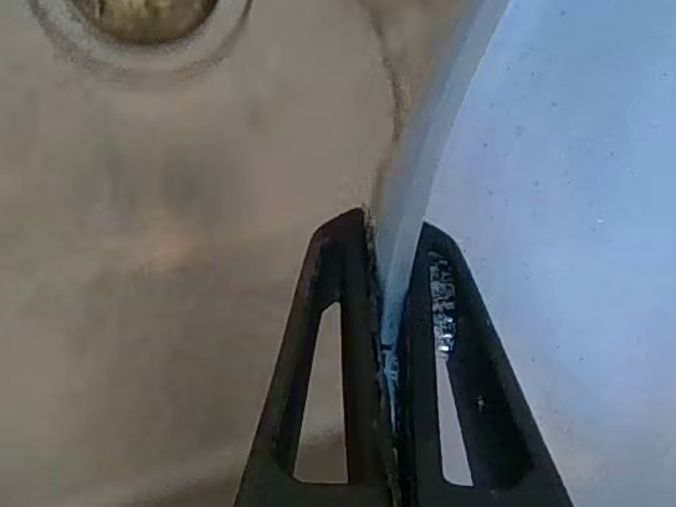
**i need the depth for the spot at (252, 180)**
43.7 centimeters

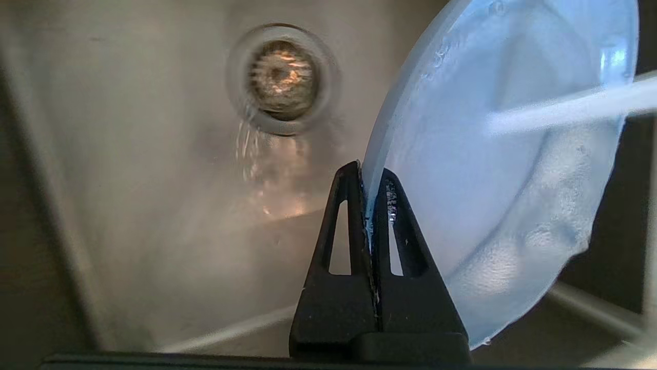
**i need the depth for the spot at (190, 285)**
35.7 centimeters

